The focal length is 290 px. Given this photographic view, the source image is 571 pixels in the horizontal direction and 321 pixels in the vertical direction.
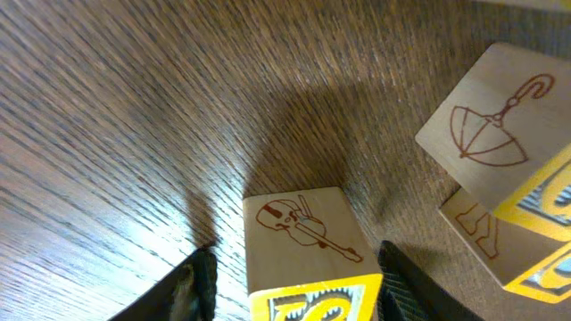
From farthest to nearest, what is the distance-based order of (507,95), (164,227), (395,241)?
(395,241), (164,227), (507,95)

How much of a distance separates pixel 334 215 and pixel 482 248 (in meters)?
0.047

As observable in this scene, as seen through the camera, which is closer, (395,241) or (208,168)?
(208,168)

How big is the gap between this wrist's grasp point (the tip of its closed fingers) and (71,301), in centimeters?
7.6

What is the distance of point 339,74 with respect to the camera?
0.069 meters

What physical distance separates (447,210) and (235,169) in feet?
0.242

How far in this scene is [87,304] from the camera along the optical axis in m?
0.102

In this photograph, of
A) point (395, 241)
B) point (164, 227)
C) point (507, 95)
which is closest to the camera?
point (507, 95)

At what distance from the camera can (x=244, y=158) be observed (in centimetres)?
7.9

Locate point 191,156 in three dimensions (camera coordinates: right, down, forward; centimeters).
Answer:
(-2.5, -0.1, 7.6)

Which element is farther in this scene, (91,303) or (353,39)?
(91,303)

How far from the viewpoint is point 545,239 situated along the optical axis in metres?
0.073

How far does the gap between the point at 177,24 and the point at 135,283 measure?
0.285 ft

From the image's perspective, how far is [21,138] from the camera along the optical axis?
66 mm

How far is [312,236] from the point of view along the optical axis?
0.238ft

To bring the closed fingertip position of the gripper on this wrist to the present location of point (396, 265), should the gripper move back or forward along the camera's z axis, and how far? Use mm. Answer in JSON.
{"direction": "back", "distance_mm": 23}

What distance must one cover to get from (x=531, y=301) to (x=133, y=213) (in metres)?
0.211

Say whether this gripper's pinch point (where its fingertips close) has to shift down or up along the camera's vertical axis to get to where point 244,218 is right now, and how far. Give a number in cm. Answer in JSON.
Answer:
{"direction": "up", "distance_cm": 1.8}

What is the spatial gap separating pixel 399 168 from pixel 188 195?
0.208 ft

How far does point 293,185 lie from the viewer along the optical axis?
8.6 centimetres

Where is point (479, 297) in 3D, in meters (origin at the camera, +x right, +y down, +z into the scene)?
(0.101, 0.071, 0.150)

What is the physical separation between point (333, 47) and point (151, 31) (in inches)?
1.53

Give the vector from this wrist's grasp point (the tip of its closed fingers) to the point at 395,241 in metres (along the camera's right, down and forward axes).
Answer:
(0.043, -0.003, 0.014)

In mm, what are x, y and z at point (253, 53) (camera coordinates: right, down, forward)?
(-7, -24, 64)

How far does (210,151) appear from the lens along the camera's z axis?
76 millimetres

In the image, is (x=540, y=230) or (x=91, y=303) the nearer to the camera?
(x=540, y=230)

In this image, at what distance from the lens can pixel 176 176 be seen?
78 mm
